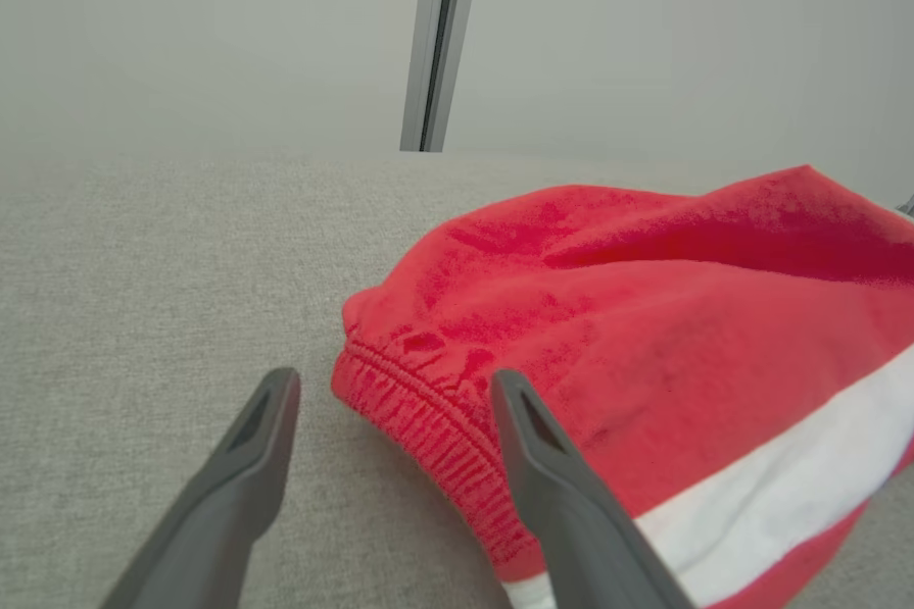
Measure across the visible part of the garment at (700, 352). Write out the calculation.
True size ≈ 16.5 cm
Edge pixels: (564, 187), (848, 532)
Size in the image = √((848 − 564)² + (532 − 187)²) = 447 px
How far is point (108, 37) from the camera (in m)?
0.521
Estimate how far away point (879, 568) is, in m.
0.166
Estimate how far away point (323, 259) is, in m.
0.241
